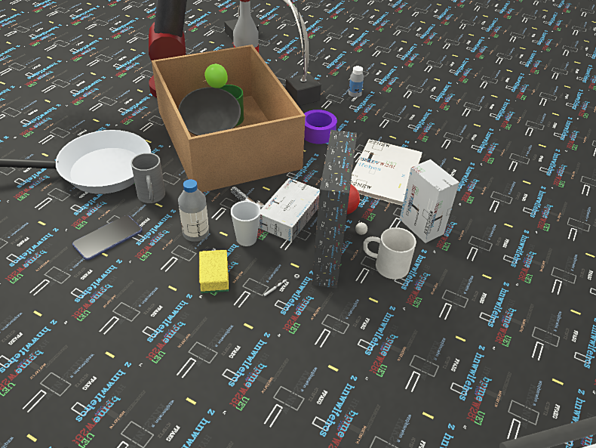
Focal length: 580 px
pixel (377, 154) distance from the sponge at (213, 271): 0.62 m
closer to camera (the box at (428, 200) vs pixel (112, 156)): the box at (428, 200)
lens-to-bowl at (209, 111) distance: 1.63 m
